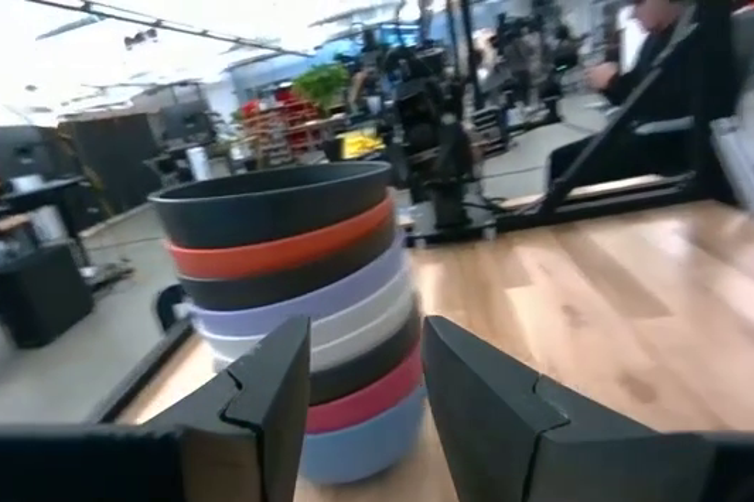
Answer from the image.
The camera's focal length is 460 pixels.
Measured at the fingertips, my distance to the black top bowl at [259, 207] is 13 cm.
